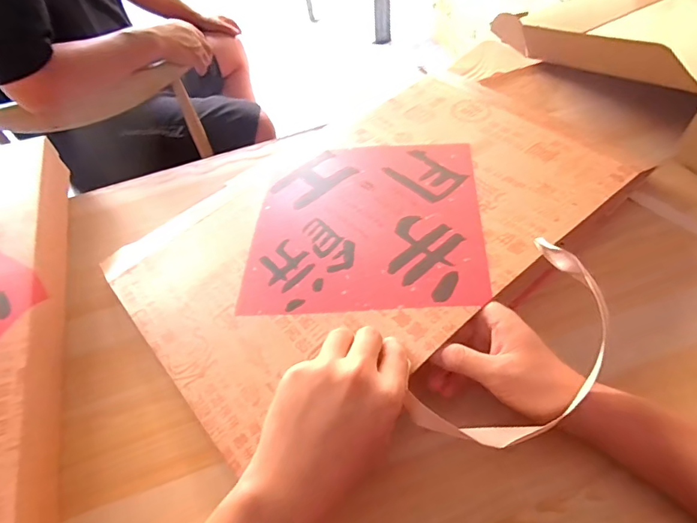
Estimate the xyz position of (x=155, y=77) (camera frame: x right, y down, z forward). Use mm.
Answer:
(-368, -352, 877)

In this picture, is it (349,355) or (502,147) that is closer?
(349,355)

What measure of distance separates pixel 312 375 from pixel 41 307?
0.324 meters

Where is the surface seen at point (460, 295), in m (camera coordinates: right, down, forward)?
(0.098, 0.030, 0.404)

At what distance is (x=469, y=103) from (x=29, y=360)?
22.38 inches

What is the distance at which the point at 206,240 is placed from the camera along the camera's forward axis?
1.669 ft

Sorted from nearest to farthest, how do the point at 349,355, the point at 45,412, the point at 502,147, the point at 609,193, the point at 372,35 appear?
the point at 349,355 → the point at 45,412 → the point at 609,193 → the point at 502,147 → the point at 372,35

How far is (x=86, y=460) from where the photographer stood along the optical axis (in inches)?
16.07

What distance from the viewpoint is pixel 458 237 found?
1.468ft

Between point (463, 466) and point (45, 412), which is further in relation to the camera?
point (45, 412)

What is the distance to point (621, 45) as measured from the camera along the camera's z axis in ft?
1.725

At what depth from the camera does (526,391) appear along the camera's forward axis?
35.5 centimetres

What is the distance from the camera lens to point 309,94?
2535 millimetres

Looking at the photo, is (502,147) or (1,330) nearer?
(1,330)

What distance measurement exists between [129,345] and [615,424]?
17.91 inches

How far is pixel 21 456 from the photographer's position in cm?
36.8

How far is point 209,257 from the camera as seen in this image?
49.2 centimetres

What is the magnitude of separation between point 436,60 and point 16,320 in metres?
2.182

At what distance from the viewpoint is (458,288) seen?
40.9 cm

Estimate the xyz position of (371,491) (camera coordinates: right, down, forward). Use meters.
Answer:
(0.019, 0.190, 0.379)

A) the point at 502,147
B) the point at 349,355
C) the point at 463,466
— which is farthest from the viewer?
the point at 502,147

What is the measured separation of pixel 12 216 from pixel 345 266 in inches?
15.02

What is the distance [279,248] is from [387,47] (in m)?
2.061
